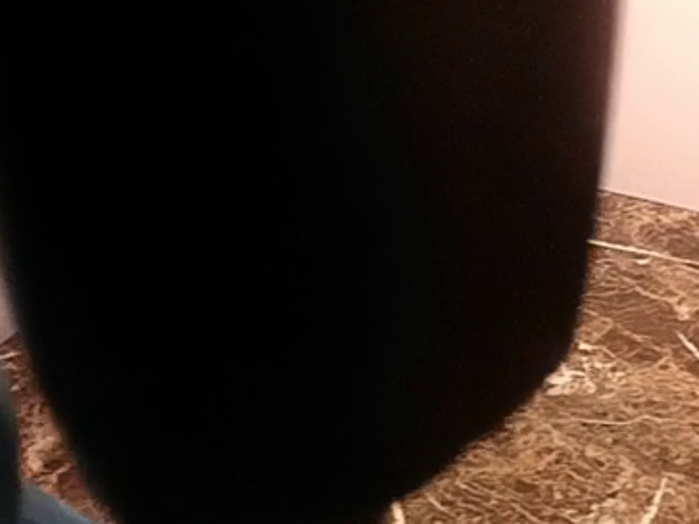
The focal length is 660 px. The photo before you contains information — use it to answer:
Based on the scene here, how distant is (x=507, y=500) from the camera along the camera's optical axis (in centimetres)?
32.4

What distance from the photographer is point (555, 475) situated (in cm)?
33.2

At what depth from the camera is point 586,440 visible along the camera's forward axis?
0.347 metres

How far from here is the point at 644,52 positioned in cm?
51.1

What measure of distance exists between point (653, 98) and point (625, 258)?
0.157m

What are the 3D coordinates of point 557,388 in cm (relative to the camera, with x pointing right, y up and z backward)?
(12.7, -7.7, -38.4)

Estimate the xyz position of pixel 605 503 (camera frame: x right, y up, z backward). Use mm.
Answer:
(134, -126, -311)

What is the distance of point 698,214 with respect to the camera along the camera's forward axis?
1.703ft

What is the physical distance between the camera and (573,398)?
37.6 centimetres

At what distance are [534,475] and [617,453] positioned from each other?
50 millimetres

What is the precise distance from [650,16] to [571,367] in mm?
309

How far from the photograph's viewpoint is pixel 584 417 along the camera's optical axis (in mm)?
362

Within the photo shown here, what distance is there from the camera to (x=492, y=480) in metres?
0.336

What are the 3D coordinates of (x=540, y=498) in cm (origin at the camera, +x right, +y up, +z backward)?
(10.1, -12.4, -32.1)

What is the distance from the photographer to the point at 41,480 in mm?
367
